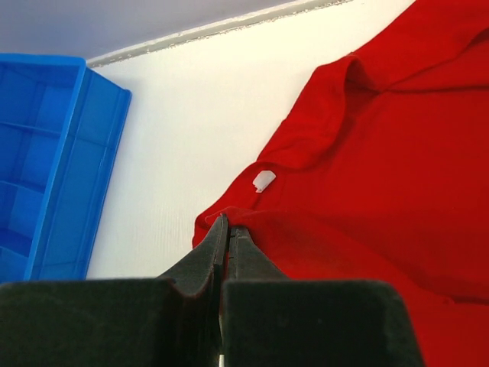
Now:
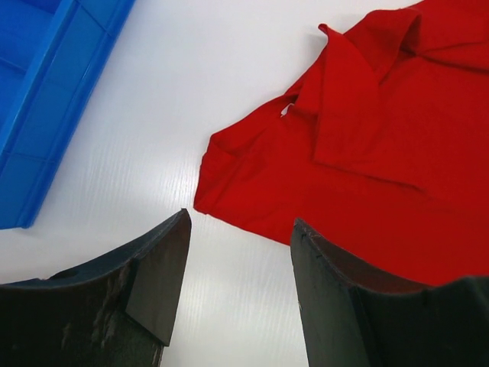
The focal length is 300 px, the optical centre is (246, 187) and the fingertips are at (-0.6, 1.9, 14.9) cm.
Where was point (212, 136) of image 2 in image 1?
[197, 219]
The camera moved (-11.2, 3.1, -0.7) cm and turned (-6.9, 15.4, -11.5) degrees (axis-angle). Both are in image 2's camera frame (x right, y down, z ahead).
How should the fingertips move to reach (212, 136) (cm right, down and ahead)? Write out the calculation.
Match in image 1: (197, 219)
Lens distortion: small
Corrected for the turn = (197, 219) rotated by (6.9, -15.4, 11.5) degrees = (107, 164)
Parallax in x = 107 - 212 = -105 px
Pixels from centre = 107 - 246 = -139 px
Depth = (focal length * move right - pixels from centre * move ahead) / parallax = (300 * (-11.2) - (-139) * (-0.7)) / (-105) = (-3360 - 97.3) / (-105) = -3457.3 / (-105) = 32.9 cm
Right of the camera = (x - centre x) * depth / focal length = (212 - 246) * 32.9 / 300 = -3.7 cm
Down from the camera = (y - centre y) * depth / focal length = (136 - 187) * 32.9 / 300 = -5.6 cm
Offset = (right, down, depth) - fingertips = (-3.7, -5.6, 32.9) - (-0.6, 1.9, 14.9) = (-3.1, -7.5, 18.0) cm
Would the fingertips close on that exact spot? no
